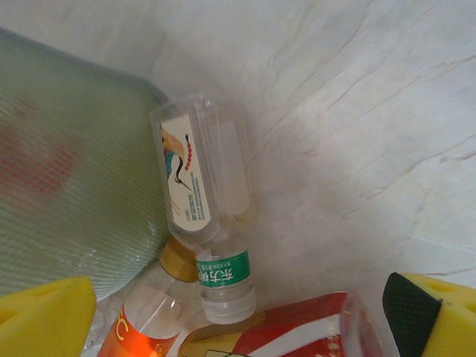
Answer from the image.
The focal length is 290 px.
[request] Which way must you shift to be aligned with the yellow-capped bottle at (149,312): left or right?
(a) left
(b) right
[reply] a
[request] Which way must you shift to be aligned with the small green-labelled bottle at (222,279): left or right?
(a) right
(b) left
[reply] b
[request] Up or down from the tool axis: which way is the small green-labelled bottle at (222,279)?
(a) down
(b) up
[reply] a
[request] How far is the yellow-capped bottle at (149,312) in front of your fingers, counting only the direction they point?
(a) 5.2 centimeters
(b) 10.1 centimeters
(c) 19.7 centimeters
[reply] b
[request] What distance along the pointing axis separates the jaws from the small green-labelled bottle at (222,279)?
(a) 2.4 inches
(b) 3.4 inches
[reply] b
